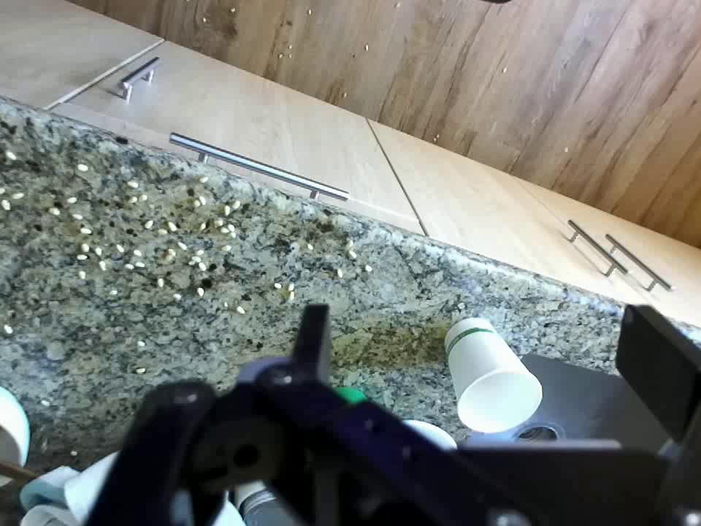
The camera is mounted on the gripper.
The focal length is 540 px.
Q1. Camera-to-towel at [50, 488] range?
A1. About 21.2 inches

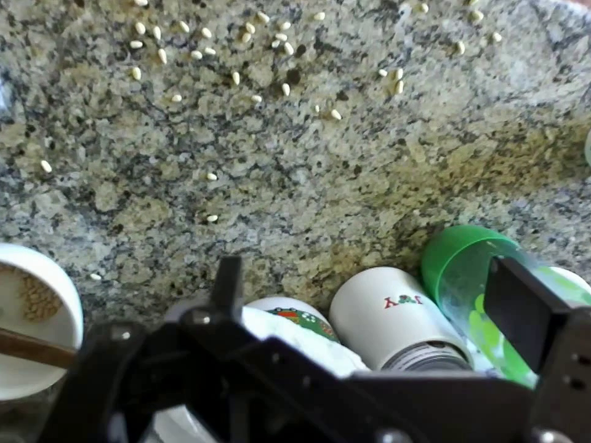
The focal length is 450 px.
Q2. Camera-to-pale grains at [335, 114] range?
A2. About 14.8 inches

